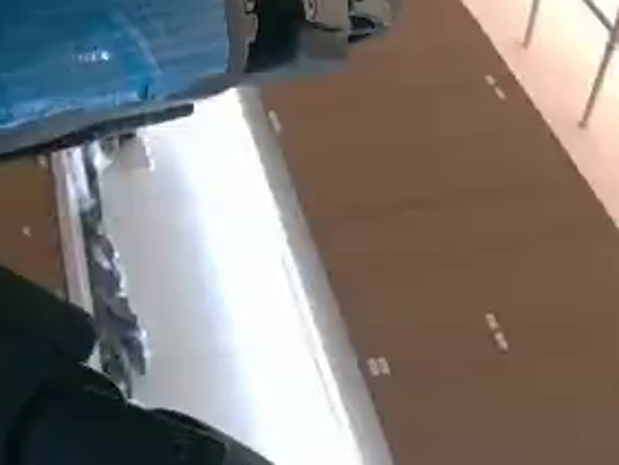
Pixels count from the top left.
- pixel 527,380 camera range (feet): 6.9
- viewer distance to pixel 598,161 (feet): 10.2
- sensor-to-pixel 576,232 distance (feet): 8.0
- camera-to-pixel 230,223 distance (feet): 9.9
